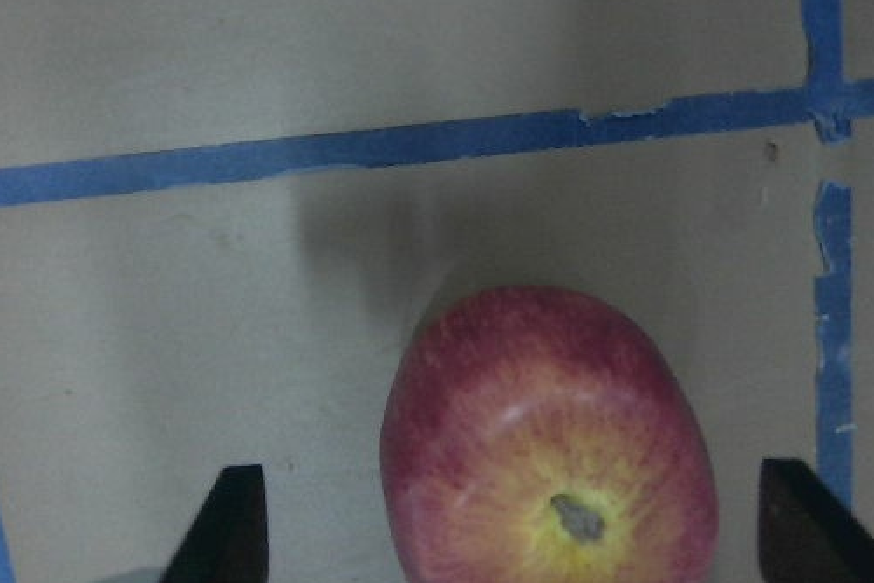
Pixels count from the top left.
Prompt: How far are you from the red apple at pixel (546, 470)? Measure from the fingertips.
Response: 0.009 metres

